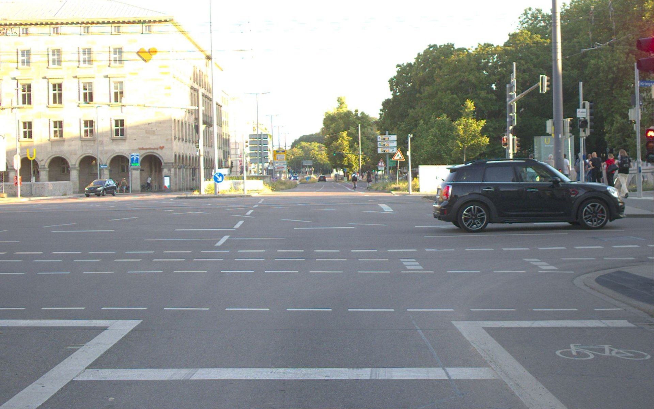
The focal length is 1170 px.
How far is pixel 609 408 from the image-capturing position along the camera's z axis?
25.5ft

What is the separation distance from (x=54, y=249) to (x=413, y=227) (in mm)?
9227

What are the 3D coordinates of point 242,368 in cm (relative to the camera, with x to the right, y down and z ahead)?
(-66, 135, 941)

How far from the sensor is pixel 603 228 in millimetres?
26078

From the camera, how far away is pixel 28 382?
878cm

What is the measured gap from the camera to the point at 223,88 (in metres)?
64.7

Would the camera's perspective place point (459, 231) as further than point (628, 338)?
Yes

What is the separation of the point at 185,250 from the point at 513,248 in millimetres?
6222

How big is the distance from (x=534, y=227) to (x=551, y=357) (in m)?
17.3

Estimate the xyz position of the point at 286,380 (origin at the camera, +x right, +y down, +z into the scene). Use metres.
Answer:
(-0.29, 1.36, 8.88)

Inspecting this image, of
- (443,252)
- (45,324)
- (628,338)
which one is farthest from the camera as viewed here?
(443,252)

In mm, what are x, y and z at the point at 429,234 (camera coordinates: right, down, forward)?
(2305, 740, 25670)

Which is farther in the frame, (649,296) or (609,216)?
(609,216)

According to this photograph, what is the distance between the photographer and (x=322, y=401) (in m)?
8.09

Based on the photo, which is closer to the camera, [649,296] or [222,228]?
[649,296]

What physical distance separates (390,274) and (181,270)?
10.5 ft

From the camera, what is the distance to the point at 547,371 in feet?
30.5

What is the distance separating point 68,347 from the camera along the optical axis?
10.6 meters

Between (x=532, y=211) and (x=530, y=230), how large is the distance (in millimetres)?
519

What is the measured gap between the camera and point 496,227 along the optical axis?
27499 millimetres

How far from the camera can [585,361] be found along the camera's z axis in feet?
31.9

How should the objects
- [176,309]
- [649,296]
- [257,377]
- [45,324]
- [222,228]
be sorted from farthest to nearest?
1. [222,228]
2. [649,296]
3. [176,309]
4. [45,324]
5. [257,377]

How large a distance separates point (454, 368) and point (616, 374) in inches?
49.6
